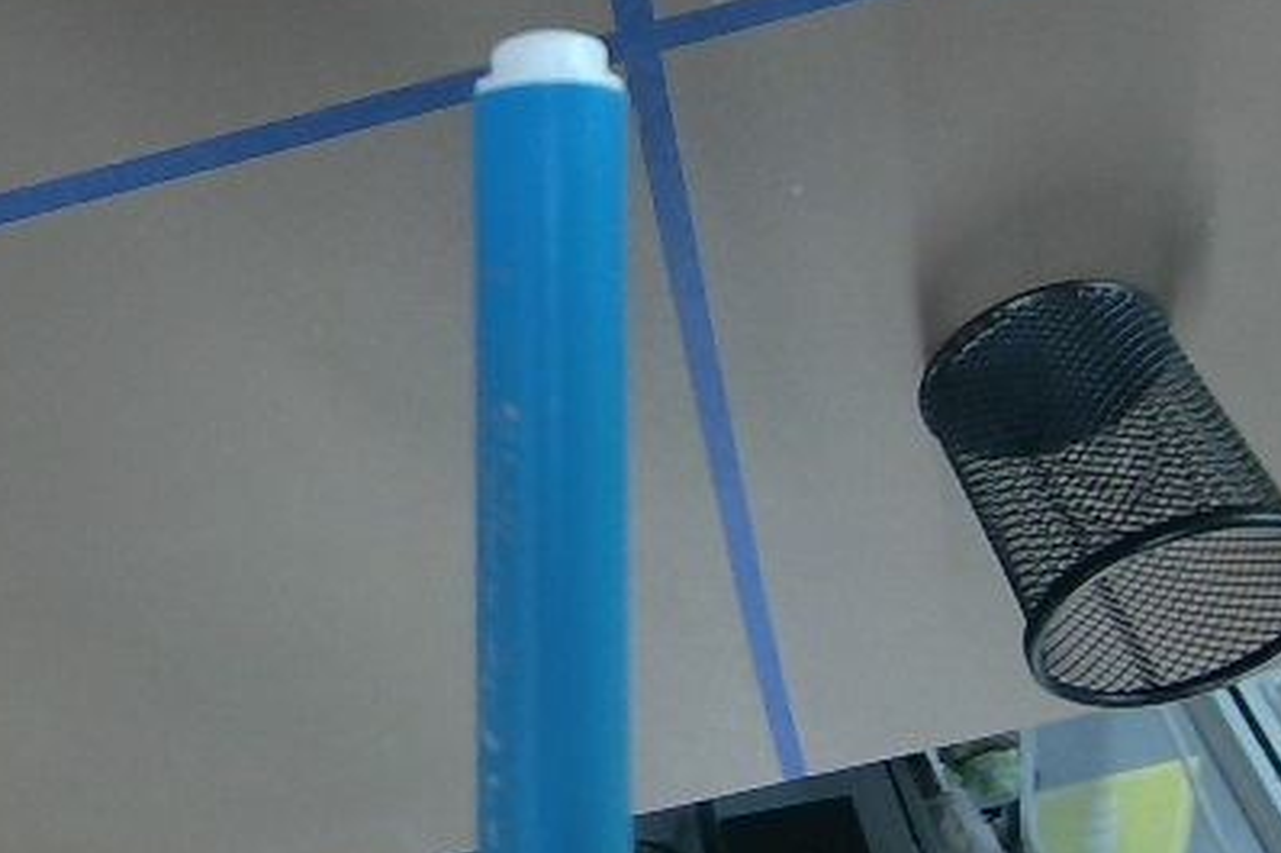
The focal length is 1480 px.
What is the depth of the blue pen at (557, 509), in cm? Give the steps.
Real size ≈ 1.3 cm
Endpoints: (479, 510), (627, 509)
Apparent size = √((627 − 479)² + (510 − 509)²) = 148 px
Distance from the camera = focal length × real size / apparent size = 1480 × 1.3 / 148 = 13.0 cm
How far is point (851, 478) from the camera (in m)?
0.519
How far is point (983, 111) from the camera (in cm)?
41.8
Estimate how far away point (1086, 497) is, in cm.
42.9
